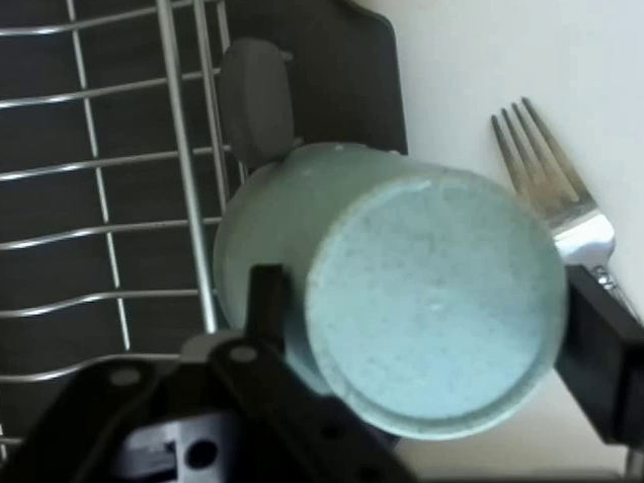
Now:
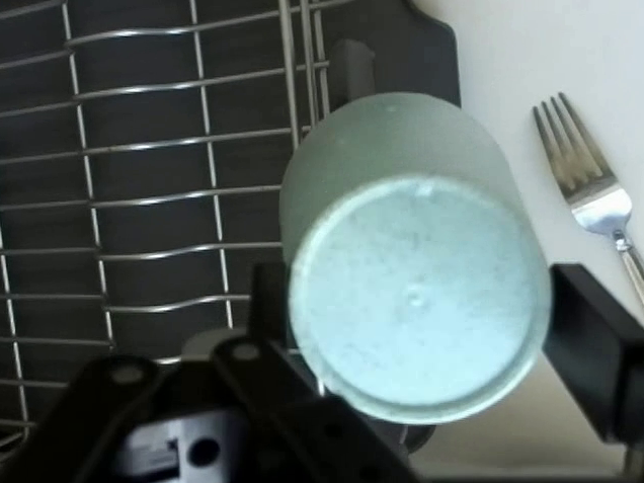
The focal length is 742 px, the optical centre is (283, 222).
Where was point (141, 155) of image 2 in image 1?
[14, 185]
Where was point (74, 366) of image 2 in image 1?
out of view
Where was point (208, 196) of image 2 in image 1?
[99, 234]
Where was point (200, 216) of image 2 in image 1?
[92, 257]
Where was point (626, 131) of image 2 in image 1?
[604, 143]
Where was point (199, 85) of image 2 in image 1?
[82, 97]
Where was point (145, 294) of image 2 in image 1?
[33, 351]
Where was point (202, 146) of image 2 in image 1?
[89, 172]
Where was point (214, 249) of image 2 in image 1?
[110, 298]
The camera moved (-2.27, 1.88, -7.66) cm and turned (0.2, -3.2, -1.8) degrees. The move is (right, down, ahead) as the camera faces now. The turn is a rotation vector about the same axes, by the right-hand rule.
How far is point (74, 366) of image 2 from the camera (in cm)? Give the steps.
Match in image 1: out of view, so can't triangulate
Estimated depth: about 50.3 cm
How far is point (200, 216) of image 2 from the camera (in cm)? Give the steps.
Match in image 1: (92, 257)
Lens distortion: small
Without the rotation = (92, 257) rotated by (-0.2, 3.2, 1.8) degrees = (135, 254)
Disparity in x = 135 - 200 = -65 px
Pixels from centre = 135 - 283 = -148 px
Depth = (focal length * move right - pixels from centre * move ahead) / disparity = (742 * (-2.27) - (-148) * (-7.66)) / (-65) = (-1684.34 - 1133.68) / (-65) = -2818.02 / (-65) = 43.4 cm
